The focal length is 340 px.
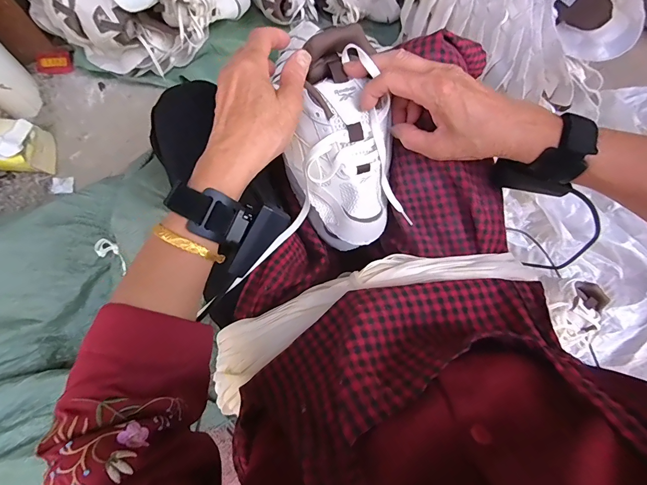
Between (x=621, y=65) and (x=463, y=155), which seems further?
(x=621, y=65)

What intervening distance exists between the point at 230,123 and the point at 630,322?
2.939 ft

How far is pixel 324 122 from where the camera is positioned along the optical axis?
322 mm

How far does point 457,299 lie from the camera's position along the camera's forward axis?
305 mm

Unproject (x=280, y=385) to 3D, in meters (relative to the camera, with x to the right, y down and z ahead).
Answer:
(-0.036, 0.121, 0.290)

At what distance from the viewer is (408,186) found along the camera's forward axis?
37.9cm

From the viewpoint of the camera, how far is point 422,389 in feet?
0.738

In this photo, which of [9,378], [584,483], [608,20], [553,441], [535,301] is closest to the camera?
[584,483]

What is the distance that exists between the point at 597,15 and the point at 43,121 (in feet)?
4.223

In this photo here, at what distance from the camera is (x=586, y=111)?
2.517 ft

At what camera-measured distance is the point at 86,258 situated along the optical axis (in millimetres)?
644

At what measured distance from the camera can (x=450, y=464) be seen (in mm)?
184

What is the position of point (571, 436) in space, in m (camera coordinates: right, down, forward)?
(0.131, 0.102, 0.180)

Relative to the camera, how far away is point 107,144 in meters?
0.848

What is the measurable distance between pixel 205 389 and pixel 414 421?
183 mm

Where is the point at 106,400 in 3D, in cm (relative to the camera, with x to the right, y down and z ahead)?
(-13.6, 10.0, 21.5)

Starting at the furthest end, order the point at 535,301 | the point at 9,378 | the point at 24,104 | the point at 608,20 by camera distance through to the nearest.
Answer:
the point at 24,104
the point at 608,20
the point at 9,378
the point at 535,301

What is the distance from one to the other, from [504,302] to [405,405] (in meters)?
0.149

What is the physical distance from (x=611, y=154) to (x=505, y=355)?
0.184 m

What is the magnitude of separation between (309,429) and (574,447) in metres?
0.148

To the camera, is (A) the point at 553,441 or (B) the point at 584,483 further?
(A) the point at 553,441

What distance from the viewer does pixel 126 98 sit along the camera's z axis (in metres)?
0.851
